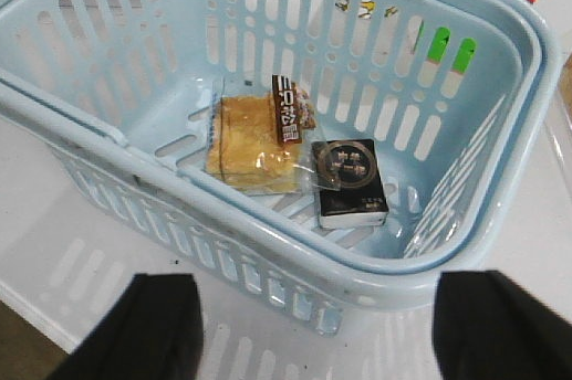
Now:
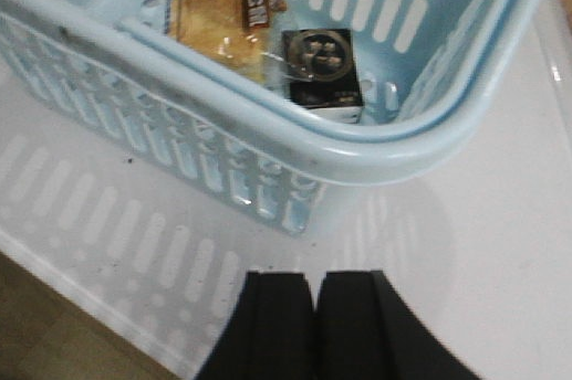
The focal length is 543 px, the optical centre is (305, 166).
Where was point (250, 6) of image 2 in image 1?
[283, 124]
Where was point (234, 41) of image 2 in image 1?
[269, 155]
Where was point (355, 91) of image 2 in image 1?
[380, 197]
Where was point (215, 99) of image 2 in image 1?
[262, 237]
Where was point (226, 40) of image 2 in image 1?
[262, 154]
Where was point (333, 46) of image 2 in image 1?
[358, 156]
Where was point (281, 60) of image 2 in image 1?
[312, 171]
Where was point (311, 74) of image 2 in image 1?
[339, 183]
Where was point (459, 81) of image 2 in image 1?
[469, 216]
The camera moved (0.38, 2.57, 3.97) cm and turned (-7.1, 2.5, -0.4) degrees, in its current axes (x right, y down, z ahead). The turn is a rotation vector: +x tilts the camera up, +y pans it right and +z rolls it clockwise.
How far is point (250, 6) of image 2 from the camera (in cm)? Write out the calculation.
In image 1: (283, 124)
Lens distortion: small
With the camera's turn undone = (283, 124) rotated by (7.1, -2.5, 0.4) degrees = (259, 55)
Parallax in y = 55 - 6 = 49 px
Pixels from centre = 55 - 166 = -111 px
Depth = (focal length * move down - pixels from centre * move ahead) / parallax = (543 * 2.57 - (-111) * 3.97) / 49 = (1395.51 - (-440.67)) / 49 = 1836.18 / 49 = 37.5 cm
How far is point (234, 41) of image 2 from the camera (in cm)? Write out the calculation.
In image 1: (269, 155)
Lens distortion: small
With the camera's turn undone = (269, 155) rotated by (7.1, -2.5, 0.4) degrees = (245, 87)
Parallax in y = 87 - 41 = 46 px
Pixels from centre = 87 - 166 = -79 px
Depth = (focal length * move down - pixels from centre * move ahead) / parallax = (543 * 2.57 - (-79) * 3.97) / 46 = (1395.51 - (-313.63)) / 46 = 1709.14 / 46 = 37.2 cm
